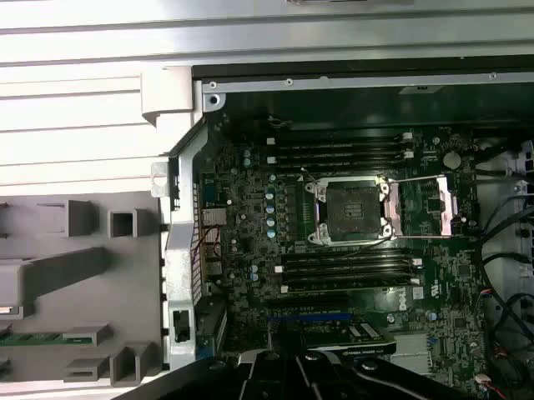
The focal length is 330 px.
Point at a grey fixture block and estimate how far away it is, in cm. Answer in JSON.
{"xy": [84, 370], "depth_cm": 34.5}
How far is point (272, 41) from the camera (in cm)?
38.5
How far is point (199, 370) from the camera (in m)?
0.098
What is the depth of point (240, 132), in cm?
35.4
